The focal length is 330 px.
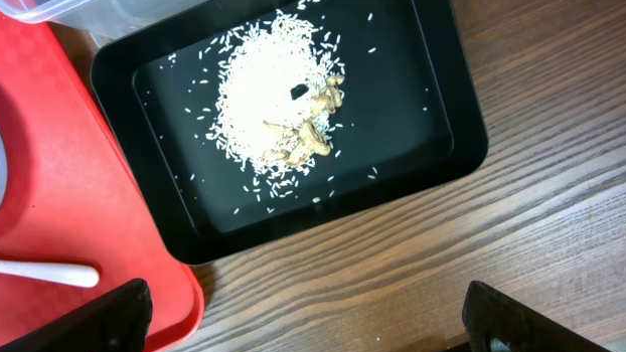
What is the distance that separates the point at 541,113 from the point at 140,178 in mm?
340

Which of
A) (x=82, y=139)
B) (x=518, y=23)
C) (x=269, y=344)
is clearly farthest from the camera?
(x=269, y=344)

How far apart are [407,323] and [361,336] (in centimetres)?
4.6

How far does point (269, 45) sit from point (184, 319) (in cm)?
27.1

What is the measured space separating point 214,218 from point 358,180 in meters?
0.136

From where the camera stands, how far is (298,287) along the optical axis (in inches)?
12.32

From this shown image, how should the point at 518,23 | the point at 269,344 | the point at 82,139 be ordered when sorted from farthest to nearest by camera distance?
the point at 269,344 → the point at 82,139 → the point at 518,23

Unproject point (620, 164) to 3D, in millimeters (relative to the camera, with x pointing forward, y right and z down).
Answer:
(285, 266, -10)

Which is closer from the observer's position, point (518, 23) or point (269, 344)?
point (518, 23)

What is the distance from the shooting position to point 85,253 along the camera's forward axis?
12.20 inches

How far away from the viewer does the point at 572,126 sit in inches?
11.04

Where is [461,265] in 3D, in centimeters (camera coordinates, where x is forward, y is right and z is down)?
(30.5, 13.8, 8.3)

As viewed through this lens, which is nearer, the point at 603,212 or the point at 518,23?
the point at 518,23

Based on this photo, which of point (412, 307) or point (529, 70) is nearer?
point (529, 70)

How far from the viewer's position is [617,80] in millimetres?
273

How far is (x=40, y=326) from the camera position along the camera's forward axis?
325mm

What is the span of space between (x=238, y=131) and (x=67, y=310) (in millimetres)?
255

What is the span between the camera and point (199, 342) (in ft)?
1.071

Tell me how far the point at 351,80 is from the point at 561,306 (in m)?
0.288

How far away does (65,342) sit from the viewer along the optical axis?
62 mm

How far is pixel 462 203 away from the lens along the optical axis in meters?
0.295

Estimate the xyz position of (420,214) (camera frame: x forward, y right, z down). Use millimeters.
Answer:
(297, 97, 35)

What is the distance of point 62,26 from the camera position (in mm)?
275
